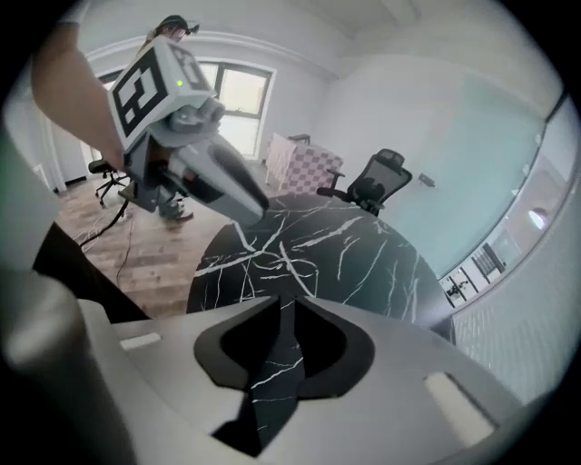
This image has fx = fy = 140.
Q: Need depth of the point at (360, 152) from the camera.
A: approx. 1.67 m
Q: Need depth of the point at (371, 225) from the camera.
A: approx. 0.51 m
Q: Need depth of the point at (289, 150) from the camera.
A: approx. 1.26 m
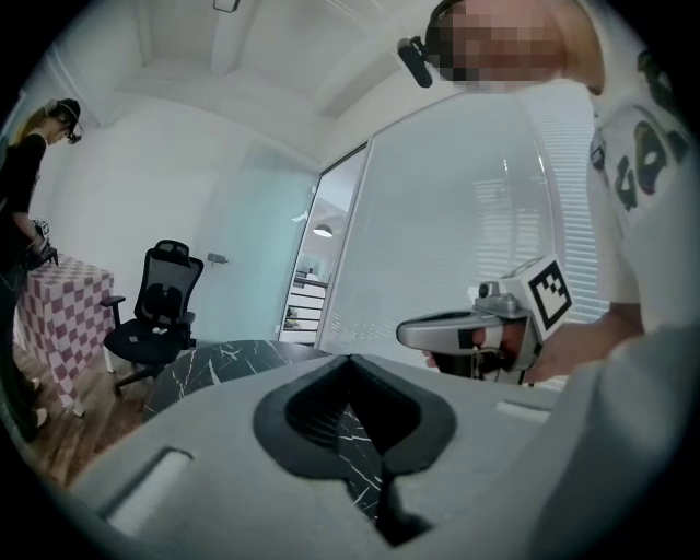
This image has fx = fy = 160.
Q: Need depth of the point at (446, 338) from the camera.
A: approx. 0.14 m
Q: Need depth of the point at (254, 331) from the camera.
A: approx. 1.70 m
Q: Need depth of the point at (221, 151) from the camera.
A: approx. 1.26 m
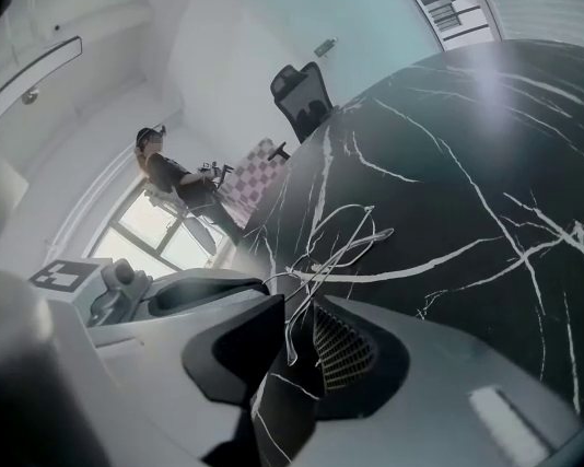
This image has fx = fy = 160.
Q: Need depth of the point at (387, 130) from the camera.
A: approx. 0.19 m
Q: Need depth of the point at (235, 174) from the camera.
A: approx. 1.20 m
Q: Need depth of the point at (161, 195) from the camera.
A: approx. 1.10 m
